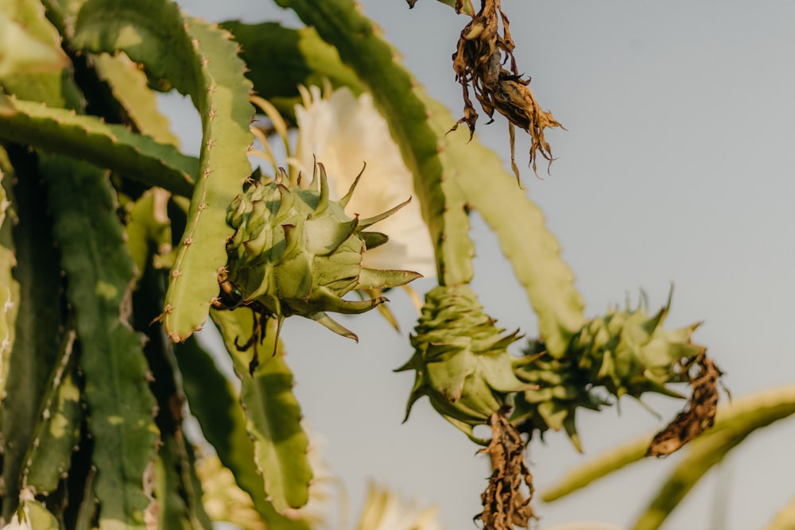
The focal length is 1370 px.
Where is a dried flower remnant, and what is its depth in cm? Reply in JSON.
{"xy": [692, 409], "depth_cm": 79.9}
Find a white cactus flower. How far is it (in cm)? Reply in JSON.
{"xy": [381, 180], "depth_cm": 84.7}
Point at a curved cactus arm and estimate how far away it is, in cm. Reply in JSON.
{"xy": [516, 234], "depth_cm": 87.3}
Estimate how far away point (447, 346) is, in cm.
74.7
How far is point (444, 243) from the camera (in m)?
0.812
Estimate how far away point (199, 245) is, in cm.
66.7
